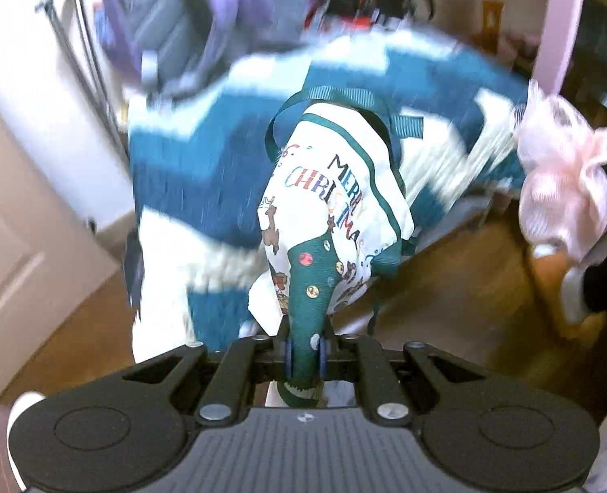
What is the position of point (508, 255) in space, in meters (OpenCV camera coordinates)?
(0.497, 0.021, 0.613)

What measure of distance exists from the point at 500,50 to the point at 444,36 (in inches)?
19.64

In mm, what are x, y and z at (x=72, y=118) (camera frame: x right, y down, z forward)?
(-511, -284, 479)

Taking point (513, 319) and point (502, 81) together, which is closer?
point (502, 81)

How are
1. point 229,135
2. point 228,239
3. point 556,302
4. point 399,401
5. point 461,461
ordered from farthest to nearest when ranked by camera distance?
point 556,302, point 229,135, point 228,239, point 399,401, point 461,461

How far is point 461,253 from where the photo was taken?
25.06 inches

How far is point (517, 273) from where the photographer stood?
1.924 ft

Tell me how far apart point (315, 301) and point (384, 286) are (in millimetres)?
540

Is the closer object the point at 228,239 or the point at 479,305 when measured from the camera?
the point at 228,239

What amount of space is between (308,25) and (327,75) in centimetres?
17.0

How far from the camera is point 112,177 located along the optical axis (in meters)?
0.657

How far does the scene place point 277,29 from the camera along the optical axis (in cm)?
43.2

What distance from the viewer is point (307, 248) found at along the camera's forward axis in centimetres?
11.9

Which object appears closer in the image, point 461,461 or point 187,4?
point 461,461

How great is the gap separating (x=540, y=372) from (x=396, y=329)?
0.359 m

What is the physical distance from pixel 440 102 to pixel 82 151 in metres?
0.736

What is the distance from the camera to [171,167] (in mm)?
337

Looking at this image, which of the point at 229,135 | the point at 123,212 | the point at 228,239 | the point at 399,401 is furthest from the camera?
the point at 123,212

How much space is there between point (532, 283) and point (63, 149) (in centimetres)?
114.7

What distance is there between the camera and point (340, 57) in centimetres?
44.3

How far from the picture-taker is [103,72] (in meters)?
0.414

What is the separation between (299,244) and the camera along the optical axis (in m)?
0.120

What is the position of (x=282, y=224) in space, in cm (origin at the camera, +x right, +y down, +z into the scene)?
(-0.9, -0.9, 12.3)
